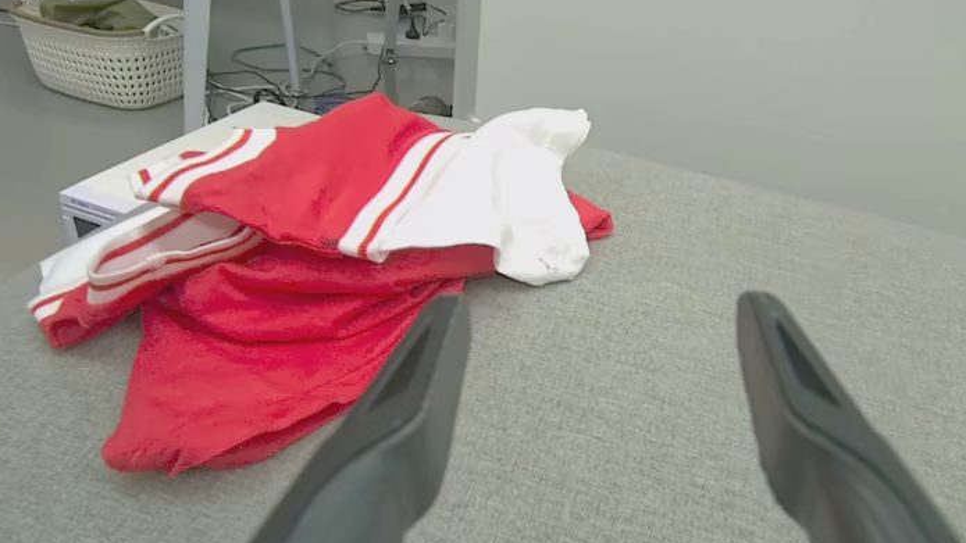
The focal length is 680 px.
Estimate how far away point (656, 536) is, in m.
0.233
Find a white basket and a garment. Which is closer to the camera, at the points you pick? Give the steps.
White basket: pixel (117, 68), depth ≈ 119.1 cm
Garment: pixel (328, 221), depth ≈ 27.6 cm
Depths: 27.6 < 119.1
Closer to the camera: garment
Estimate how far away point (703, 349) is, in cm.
31.3
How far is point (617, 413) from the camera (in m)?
0.275
